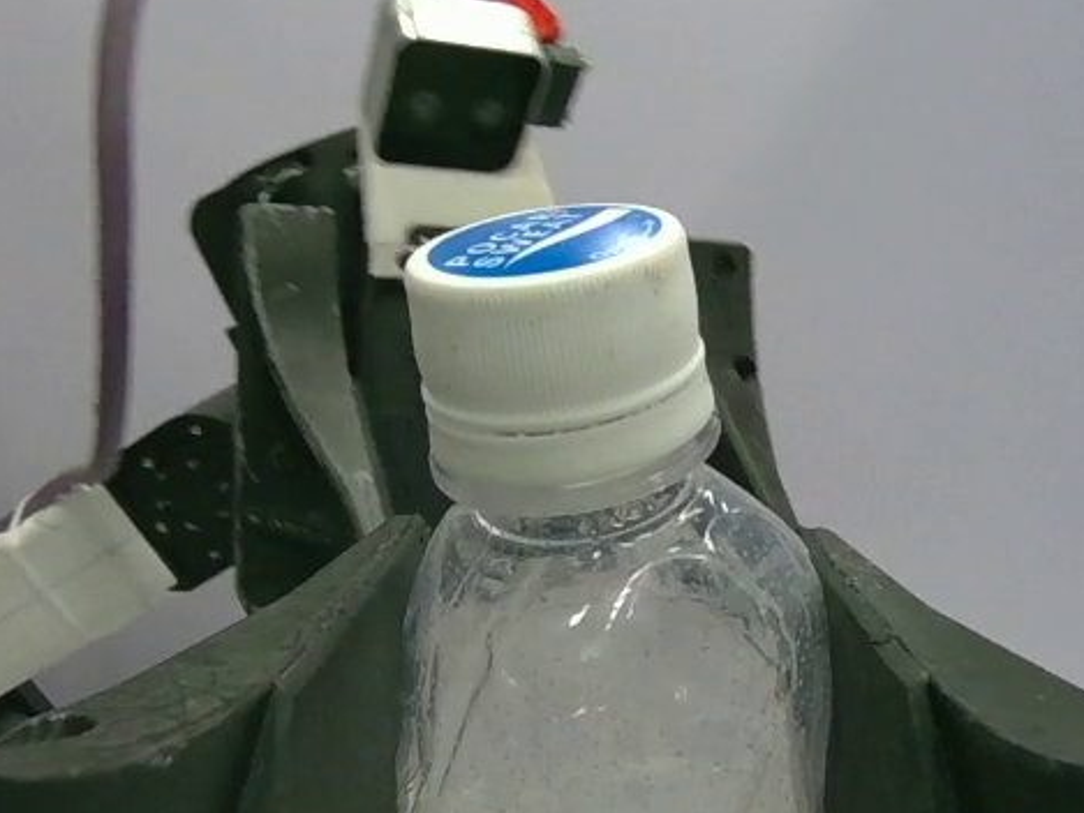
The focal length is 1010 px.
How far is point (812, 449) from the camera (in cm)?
78.0
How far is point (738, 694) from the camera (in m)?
0.107
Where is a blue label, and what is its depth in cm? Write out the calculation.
Pixel: (544, 241)
Edges: (428, 255), (662, 226)
Apparent size = √((662 − 428)² + (255 − 226)²) = 236 px
Real size ≈ 2.4 cm
Depth = focal length × real size ÷ apparent size = 1010 × 2.4 ÷ 236 = 10.3 cm
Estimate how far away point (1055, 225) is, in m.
0.764
